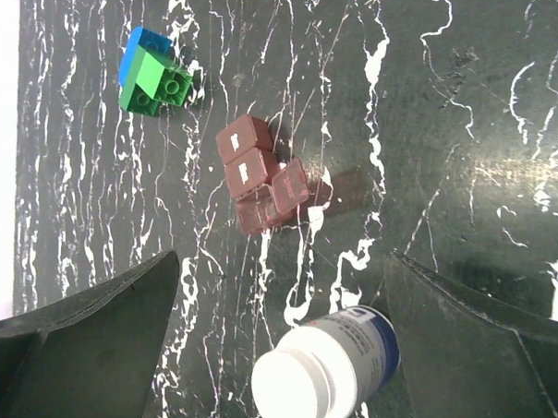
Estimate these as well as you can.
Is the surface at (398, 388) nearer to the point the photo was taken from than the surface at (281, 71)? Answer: yes
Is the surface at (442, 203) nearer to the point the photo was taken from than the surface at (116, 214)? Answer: yes
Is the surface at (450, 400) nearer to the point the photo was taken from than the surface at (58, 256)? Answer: yes
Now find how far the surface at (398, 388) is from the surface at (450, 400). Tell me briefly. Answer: 149 millimeters
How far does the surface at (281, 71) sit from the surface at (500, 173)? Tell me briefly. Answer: Best guess: 172 millimeters.
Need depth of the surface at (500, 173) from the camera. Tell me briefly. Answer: Maybe 187 millimeters.
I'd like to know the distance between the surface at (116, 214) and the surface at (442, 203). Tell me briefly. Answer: Around 376 millimeters.
